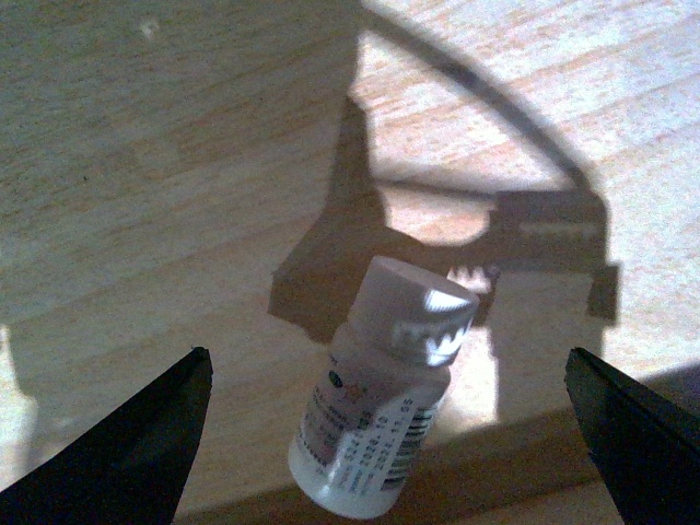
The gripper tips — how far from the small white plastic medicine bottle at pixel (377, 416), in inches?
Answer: 0.5 inches
